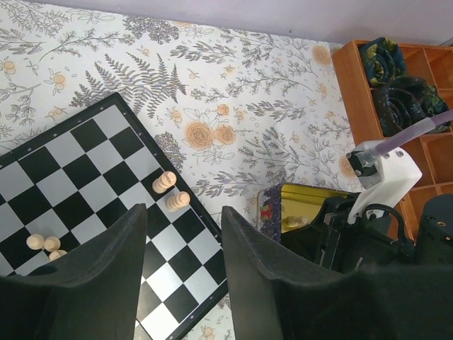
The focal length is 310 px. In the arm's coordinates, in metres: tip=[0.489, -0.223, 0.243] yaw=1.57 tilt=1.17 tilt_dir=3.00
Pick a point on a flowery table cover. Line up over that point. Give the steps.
Flowery table cover: at (1, 64)
Where the gripper would land: (124, 238)
Gap right in the picture ≈ -0.159 m
Gap up in the picture ≈ 0.199 m
Picture right, in the arm's axes = (cos(yaw), sin(yaw)) = (cos(1.57), sin(1.57)) = (0.001, 1.000)
Picture up, in the arm's axes = (-sin(yaw), cos(yaw)) = (-1.000, 0.001)
Move = gap right * picture right + gap up * picture up = -0.159 * (0.001, 1.000) + 0.199 * (-1.000, 0.001) = (-0.199, -0.159) m
New position = tip + move = (0.489, -0.223) + (-0.199, -0.159) = (0.290, -0.382) m
Length of the move = sqrt((-0.199)^2 + (-0.159)^2) = 0.255 m
Lined up before moving (within 0.02 m)? 0.255 >= 0.02, so no
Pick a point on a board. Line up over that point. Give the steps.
Board: at (57, 188)
Where the gripper would land: (124, 238)
Gap right in the picture ≈ -0.078 m
Gap up in the picture ≈ 0.051 m
Picture right, in the arm's axes = (cos(yaw), sin(yaw)) = (cos(1.57), sin(1.57)) = (0.001, 1.000)
Picture up, in the arm's axes = (-sin(yaw), cos(yaw)) = (-1.000, 0.001)
Move = gap right * picture right + gap up * picture up = -0.078 * (0.001, 1.000) + 0.051 * (-1.000, 0.001) = (-0.051, -0.078) m
New position = tip + move = (0.489, -0.223) + (-0.051, -0.078) = (0.438, -0.301) m
Length of the move = sqrt((-0.051)^2 + (-0.078)^2) = 0.093 m
Lined up before moving (within 0.02 m)? 0.093 >= 0.02, so no
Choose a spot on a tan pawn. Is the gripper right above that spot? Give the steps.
Tan pawn: at (164, 182)
Where the gripper would land: (124, 238)
Gap right in the picture ≈ 0.031 m
Gap up in the picture ≈ 0.056 m
Picture right, in the arm's axes = (cos(yaw), sin(yaw)) = (cos(1.57), sin(1.57)) = (0.001, 1.000)
Picture up, in the arm's axes = (-sin(yaw), cos(yaw)) = (-1.000, 0.001)
Move = gap right * picture right + gap up * picture up = 0.031 * (0.001, 1.000) + 0.056 * (-1.000, 0.001) = (-0.056, 0.031) m
New position = tip + move = (0.489, -0.223) + (-0.056, 0.031) = (0.433, -0.192) m
Length of the move = sqrt((-0.056)^2 + 0.031^2) = 0.064 m
Lined up (within 0.02 m)? 0.064 >= 0.02, so no
